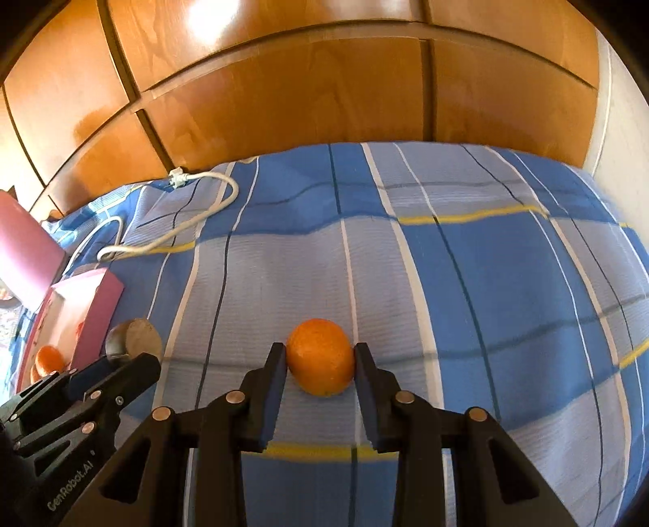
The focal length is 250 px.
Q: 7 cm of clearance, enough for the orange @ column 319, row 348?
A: yes
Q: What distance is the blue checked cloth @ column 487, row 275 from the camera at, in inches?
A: About 5.5 in from the camera.
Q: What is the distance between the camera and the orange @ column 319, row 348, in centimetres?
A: 10.4 cm or so.
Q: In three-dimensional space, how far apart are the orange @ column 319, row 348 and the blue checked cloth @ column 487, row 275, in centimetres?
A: Around 12.3 cm, point to point.
